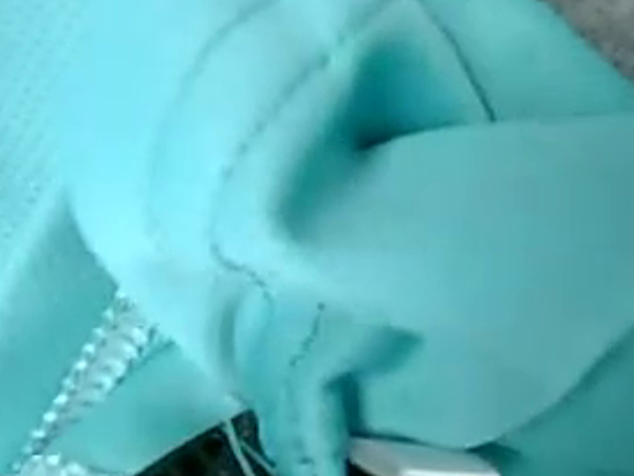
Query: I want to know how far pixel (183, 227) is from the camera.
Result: 4.6 inches.
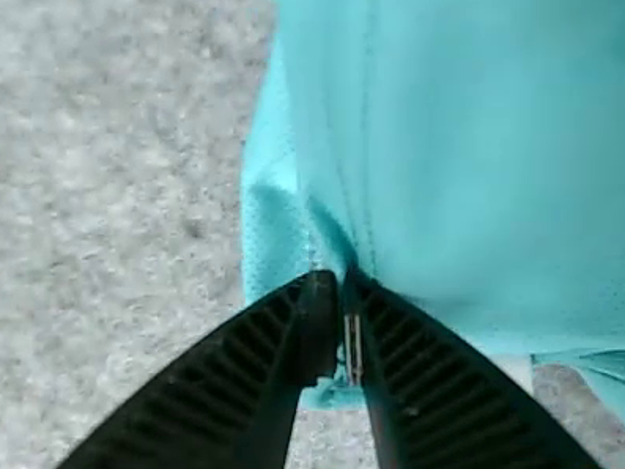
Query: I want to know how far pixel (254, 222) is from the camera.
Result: 5.4 inches.
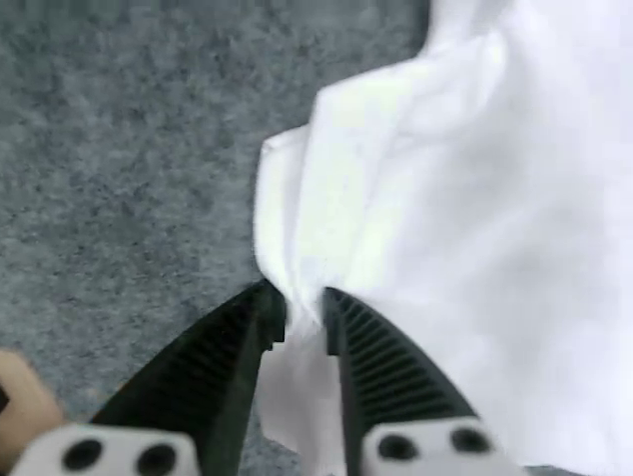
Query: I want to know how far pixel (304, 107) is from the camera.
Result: 3.7 inches.
